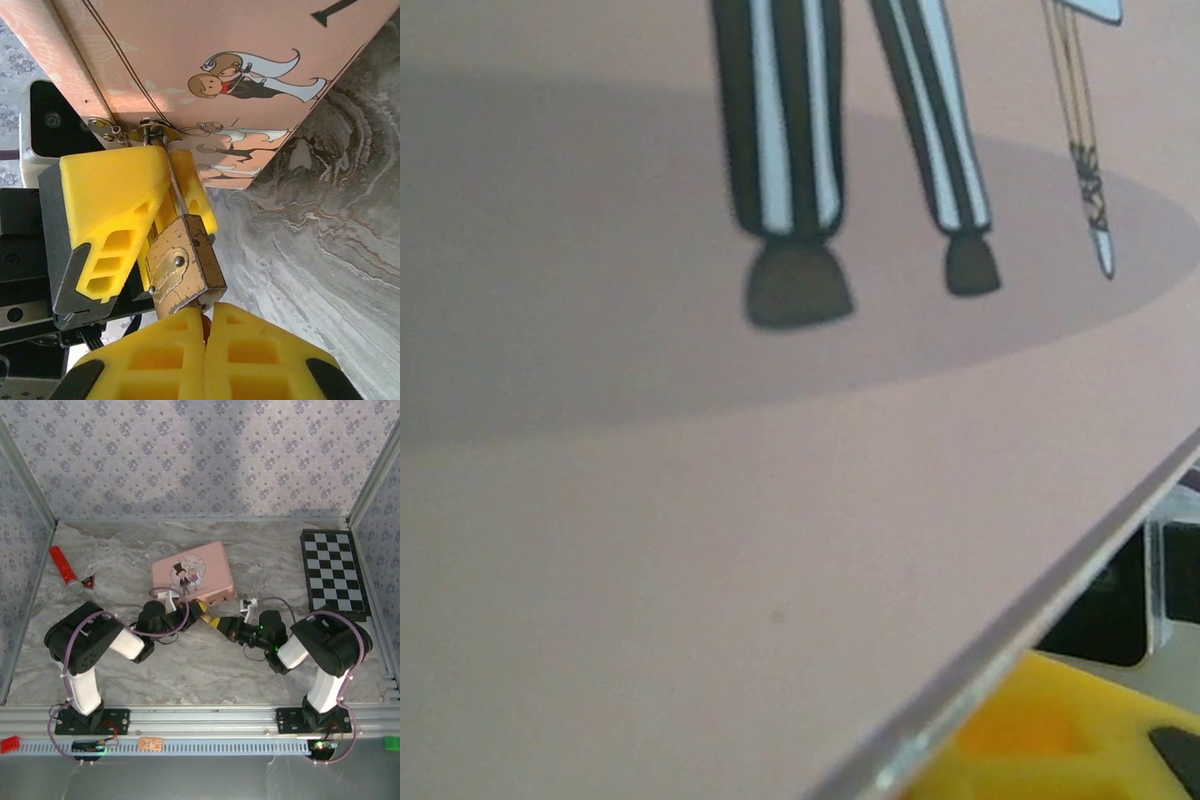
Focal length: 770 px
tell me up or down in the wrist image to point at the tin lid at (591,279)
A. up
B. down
A. up

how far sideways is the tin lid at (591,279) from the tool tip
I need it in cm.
1.8cm left

